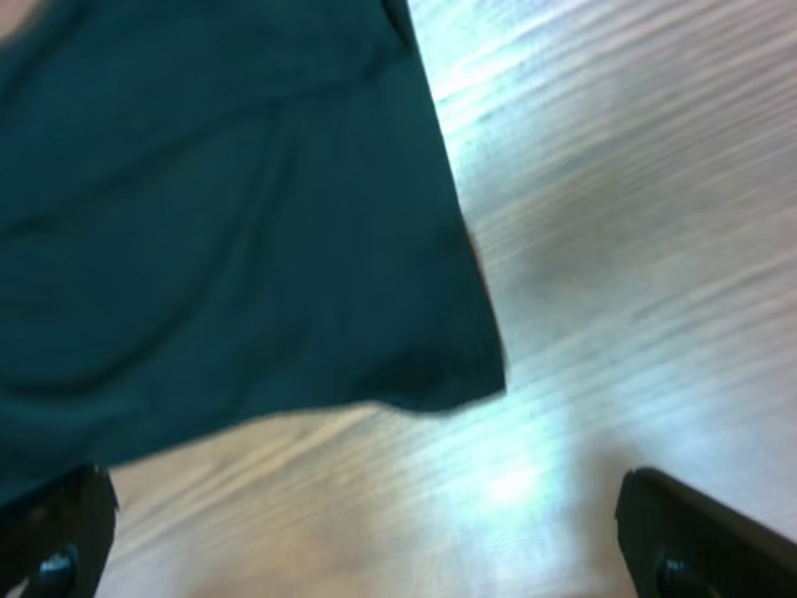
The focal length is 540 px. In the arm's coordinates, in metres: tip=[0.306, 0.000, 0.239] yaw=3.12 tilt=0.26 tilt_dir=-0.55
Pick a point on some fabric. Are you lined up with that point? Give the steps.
Fabric: at (158, 254)
Where the gripper would land: (460, 240)
Gap right in the image: about -0.206 m
Gap up in the image: about -0.020 m
Image right, in the arm's axes = (cos(yaw), sin(yaw)) = (cos(3.12), sin(3.12)) = (-1.000, 0.022)
Image up, in the arm's axes = (-sin(yaw), cos(yaw)) = (-0.022, -1.000)
Move = gap right * image right + gap up * image up = -0.206 * (-1.000, 0.022) + (-0.020) * (-0.022, -1.000) = (0.206, 0.015) m
Goal = tip + move = (0.306, 0.000) + (0.206, 0.015) = (0.512, 0.015) m
Length of the move = sqrt(0.206^2 + 0.015^2) = 0.207 m
Lined up (within 0.02 m)? 0.207 >= 0.02, so no
